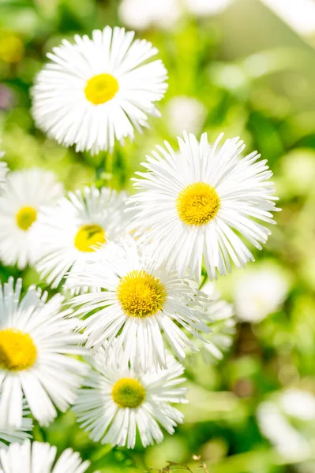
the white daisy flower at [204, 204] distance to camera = 7 inches.
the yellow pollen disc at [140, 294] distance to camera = 7 inches.
